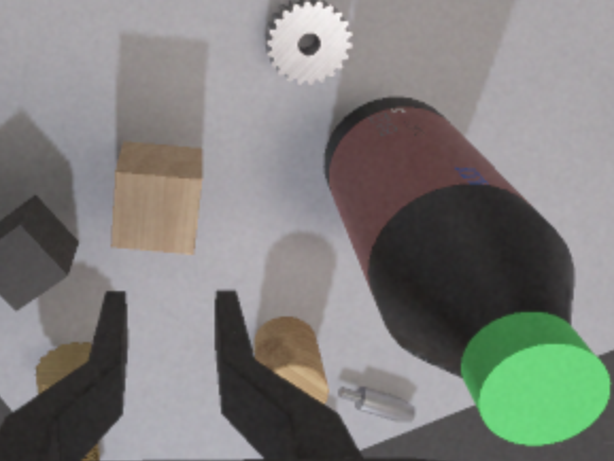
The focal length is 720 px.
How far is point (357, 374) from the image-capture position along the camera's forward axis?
1.223 feet

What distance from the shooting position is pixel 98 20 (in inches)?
10.84

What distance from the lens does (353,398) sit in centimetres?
36.8

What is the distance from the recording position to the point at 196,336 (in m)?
0.35

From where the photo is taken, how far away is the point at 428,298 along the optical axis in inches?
8.21

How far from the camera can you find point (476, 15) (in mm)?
297

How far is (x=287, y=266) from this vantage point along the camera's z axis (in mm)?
339
